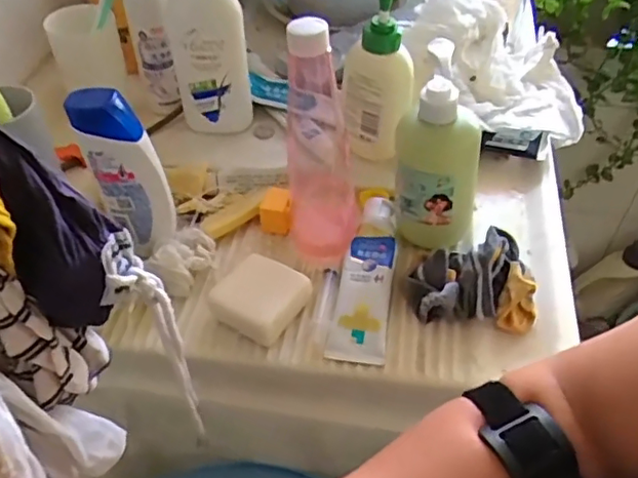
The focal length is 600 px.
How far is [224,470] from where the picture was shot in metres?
0.578

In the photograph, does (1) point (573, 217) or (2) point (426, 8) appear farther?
(1) point (573, 217)

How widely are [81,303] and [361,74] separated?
1.160 feet

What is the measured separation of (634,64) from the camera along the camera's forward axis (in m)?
1.122

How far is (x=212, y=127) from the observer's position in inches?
25.89

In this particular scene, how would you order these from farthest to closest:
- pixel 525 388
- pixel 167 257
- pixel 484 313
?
pixel 167 257 → pixel 484 313 → pixel 525 388

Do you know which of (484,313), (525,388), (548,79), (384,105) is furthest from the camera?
(548,79)

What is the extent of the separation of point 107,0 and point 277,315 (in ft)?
1.270

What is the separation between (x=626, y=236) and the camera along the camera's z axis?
4.981 feet

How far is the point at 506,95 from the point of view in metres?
0.654

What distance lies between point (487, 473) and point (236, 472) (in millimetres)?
348

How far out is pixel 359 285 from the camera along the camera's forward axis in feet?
1.687

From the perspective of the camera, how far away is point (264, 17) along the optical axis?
0.830 m

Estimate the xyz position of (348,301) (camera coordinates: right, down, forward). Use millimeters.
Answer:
(25, 53, 508)

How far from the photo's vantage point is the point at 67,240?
0.282 metres

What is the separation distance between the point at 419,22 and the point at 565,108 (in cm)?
24.9

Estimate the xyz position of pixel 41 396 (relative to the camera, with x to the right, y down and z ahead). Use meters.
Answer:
(-0.142, 0.081, 0.305)

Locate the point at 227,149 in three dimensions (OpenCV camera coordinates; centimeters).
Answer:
(-10.4, -10.2, 67.6)

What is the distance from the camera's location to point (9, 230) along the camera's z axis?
9.96 inches

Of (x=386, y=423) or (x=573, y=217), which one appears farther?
(x=573, y=217)

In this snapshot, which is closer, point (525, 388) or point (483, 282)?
point (525, 388)

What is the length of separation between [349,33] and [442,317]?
17.07 inches

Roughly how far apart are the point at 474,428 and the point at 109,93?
0.362m
